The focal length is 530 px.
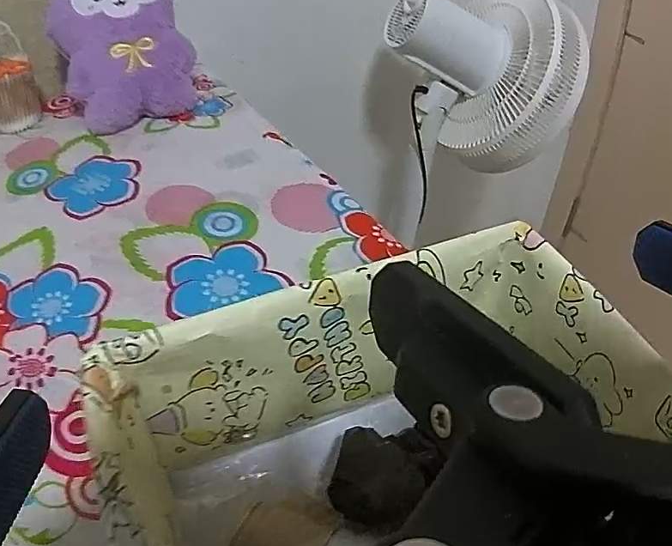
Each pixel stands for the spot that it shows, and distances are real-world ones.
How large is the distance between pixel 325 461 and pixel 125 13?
44.5 centimetres

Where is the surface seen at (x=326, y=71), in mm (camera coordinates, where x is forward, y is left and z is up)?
(750, 8, 299)

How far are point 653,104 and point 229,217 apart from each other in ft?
3.216

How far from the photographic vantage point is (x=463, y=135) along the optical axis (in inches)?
27.60

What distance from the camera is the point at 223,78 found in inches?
26.21

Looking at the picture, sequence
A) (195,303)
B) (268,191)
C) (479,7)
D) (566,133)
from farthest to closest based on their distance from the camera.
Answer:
(566,133) > (479,7) > (268,191) > (195,303)

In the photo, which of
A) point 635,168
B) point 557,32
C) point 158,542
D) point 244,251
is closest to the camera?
point 158,542

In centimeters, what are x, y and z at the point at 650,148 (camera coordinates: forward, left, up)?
(97.3, -69.1, 25.1)

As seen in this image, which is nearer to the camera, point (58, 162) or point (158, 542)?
point (158, 542)

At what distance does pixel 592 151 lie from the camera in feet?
3.682

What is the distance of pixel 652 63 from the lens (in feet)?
2.920

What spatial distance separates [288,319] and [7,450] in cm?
11.6

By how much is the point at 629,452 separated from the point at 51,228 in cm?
39.6

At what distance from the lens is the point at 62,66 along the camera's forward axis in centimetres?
53.1

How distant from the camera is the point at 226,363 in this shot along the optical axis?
0.187m

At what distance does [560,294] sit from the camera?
8.34 inches

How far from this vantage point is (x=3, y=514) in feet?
0.258

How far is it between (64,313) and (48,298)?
0.068 feet

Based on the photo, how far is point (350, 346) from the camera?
0.704ft

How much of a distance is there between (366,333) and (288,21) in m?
0.587

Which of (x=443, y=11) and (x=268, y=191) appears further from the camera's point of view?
(x=443, y=11)

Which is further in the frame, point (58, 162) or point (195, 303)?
point (58, 162)

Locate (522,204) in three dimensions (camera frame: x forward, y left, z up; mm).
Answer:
(1304, -486, 169)
